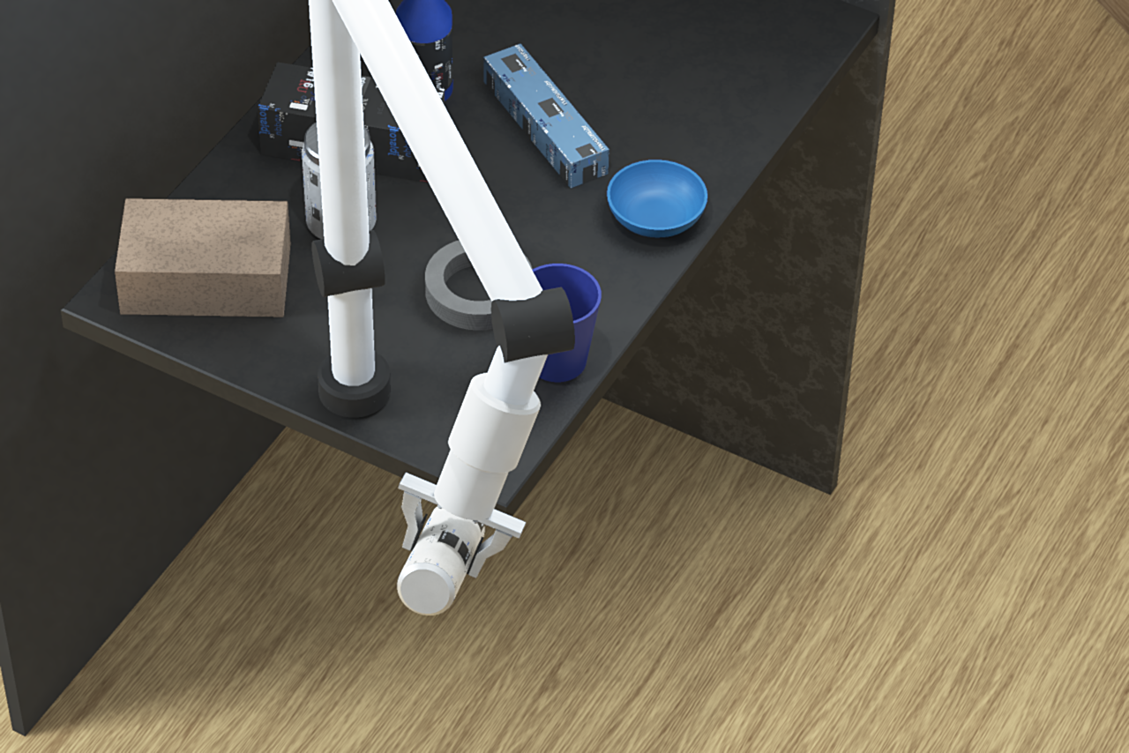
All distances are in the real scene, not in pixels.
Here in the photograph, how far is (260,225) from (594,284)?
371 mm

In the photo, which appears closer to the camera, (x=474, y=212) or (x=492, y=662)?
(x=474, y=212)

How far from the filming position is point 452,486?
2.812 meters

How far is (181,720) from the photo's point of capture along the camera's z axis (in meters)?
4.023

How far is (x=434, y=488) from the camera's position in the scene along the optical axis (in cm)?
284.9

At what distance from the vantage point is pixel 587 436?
436.3cm

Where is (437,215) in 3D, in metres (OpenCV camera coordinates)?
(-0.139, -0.175, 3.433)

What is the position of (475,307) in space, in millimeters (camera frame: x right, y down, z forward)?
(-93, -73, 3307)

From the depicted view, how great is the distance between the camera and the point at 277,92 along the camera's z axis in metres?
3.458

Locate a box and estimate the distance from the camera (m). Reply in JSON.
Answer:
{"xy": [546, 115], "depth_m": 3.487}

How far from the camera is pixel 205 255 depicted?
3.294 m

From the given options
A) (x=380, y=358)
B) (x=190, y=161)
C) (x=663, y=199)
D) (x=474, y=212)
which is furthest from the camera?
(x=190, y=161)

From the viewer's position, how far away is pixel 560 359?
323.5 centimetres

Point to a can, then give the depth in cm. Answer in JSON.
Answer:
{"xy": [438, 562], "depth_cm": 281.0}

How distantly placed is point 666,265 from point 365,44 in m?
0.680

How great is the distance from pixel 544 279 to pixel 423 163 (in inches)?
19.38

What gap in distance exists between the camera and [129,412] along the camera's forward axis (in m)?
3.917

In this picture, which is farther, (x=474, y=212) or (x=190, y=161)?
(x=190, y=161)

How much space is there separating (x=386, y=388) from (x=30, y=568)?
80.2cm
